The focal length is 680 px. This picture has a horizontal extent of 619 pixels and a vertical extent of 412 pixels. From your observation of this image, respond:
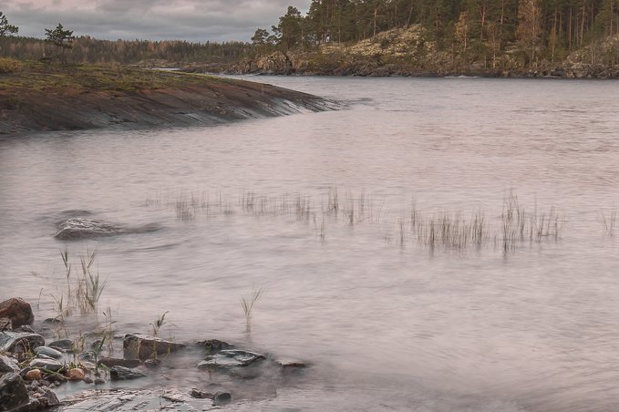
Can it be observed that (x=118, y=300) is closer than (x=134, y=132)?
Yes

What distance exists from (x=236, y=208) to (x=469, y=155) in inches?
622

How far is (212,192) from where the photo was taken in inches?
903

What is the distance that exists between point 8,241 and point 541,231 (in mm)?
12669

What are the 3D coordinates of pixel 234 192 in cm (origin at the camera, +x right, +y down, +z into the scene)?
(-250, -45, 2306)

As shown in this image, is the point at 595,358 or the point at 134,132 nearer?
the point at 595,358

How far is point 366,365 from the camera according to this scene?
896 centimetres

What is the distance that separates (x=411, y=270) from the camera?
44.3 ft

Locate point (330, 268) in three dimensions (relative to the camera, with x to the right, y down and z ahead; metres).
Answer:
(0.43, 1.25, 13.72)

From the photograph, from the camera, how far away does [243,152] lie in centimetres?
3318

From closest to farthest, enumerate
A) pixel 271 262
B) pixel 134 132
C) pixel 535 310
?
pixel 535 310 < pixel 271 262 < pixel 134 132

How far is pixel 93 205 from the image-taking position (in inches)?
825

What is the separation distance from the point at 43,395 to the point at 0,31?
49876mm

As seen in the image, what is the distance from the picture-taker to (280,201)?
70.3 ft

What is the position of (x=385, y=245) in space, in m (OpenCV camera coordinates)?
(1.72, 0.90, 15.45)

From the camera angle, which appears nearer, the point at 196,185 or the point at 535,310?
the point at 535,310

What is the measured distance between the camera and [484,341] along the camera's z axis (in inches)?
390

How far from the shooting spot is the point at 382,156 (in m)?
32.6

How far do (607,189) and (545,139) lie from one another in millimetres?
16603

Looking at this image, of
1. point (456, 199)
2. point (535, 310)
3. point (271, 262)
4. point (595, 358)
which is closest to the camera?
point (595, 358)

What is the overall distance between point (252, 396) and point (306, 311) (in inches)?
140

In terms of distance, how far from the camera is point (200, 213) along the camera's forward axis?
19.4 meters

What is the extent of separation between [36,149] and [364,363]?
27.8 m
